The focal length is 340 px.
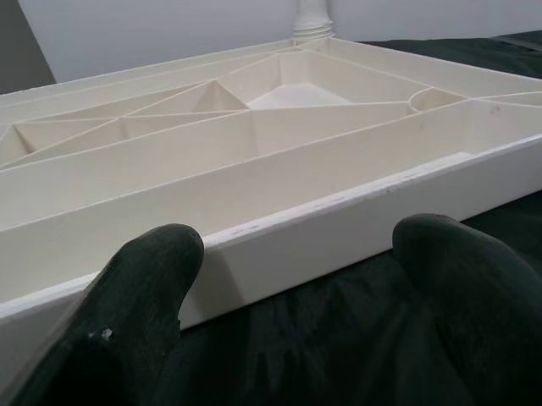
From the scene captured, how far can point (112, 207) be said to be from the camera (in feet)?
0.42

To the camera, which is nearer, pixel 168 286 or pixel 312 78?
pixel 168 286

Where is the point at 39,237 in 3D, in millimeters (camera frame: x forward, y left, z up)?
(121, 82, -14)

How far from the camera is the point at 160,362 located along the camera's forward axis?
0.07m

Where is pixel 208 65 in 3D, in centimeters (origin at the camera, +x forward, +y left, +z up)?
(31.2, 5.7, 12.2)

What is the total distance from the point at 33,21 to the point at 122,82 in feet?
0.87

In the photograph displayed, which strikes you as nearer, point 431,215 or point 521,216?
point 431,215

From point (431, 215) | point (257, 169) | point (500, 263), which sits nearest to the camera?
point (500, 263)

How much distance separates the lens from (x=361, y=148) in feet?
0.53

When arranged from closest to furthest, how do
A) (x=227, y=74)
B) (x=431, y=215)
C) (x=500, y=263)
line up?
(x=500, y=263)
(x=431, y=215)
(x=227, y=74)

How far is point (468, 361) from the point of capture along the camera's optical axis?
0.07 meters

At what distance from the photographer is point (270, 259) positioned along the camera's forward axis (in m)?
0.12

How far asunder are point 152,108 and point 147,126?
0.04 meters

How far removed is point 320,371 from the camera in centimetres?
10.7

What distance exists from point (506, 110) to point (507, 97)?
0.035ft

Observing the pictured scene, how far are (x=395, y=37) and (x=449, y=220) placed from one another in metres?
0.43

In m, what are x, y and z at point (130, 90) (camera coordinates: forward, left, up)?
(0.300, 0.123, 0.095)

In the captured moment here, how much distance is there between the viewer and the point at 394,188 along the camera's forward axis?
0.414ft

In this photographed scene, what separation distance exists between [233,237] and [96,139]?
130 mm

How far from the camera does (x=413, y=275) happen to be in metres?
0.10

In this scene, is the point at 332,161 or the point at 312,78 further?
the point at 312,78

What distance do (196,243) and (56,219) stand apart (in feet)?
0.21

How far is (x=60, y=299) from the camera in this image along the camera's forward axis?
0.09 m
